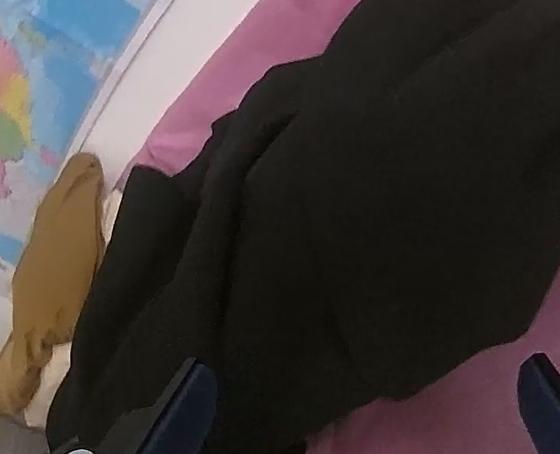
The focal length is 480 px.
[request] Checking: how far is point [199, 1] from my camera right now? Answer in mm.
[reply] 424 millimetres.
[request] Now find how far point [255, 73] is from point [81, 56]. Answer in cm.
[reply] 19.8 centimetres.
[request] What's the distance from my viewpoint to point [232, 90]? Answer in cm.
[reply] 48.0 centimetres.
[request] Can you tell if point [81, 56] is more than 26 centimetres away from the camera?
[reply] Yes.
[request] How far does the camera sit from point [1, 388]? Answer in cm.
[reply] 54.7 centimetres.
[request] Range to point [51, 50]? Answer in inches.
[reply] 18.3 inches.
